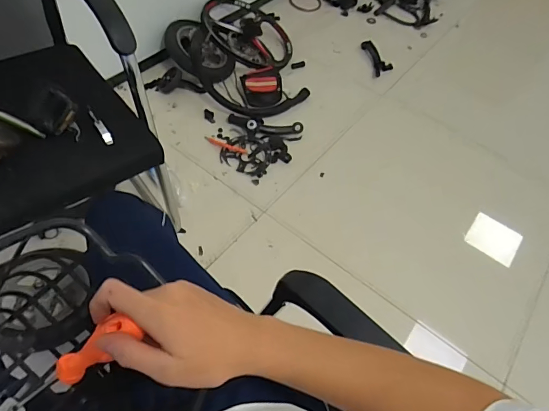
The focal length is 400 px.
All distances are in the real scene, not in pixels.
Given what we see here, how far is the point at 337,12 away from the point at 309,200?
45.80 inches

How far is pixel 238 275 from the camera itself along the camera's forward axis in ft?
3.731

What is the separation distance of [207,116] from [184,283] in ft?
3.967

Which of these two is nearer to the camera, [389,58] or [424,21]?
[389,58]

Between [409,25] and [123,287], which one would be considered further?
[409,25]

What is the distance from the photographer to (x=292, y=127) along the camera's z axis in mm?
1471

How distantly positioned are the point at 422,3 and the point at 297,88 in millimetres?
973

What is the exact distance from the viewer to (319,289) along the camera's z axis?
17.72 inches

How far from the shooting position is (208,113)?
147.5 centimetres

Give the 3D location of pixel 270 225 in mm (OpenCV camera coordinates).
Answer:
(-13, 62, 1239)

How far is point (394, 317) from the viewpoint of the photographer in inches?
42.79

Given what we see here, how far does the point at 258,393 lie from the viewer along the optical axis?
1.411 ft

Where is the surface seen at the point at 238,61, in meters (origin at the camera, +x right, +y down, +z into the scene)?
(-0.150, -0.596, 1.646)

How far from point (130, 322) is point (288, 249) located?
90.6 centimetres

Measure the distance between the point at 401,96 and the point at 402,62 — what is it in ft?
0.953

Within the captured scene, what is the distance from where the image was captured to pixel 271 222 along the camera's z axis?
4.079ft

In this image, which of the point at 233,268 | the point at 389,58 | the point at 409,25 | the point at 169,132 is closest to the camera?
the point at 233,268

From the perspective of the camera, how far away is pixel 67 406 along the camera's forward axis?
0.434 meters

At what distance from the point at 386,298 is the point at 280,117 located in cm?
76.9

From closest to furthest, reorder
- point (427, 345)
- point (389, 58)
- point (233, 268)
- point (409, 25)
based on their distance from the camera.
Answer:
point (427, 345), point (233, 268), point (389, 58), point (409, 25)

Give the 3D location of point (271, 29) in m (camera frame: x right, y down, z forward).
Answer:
(-0.013, -0.752, 1.701)

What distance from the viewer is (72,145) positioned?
738 millimetres

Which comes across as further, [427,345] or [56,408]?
[427,345]
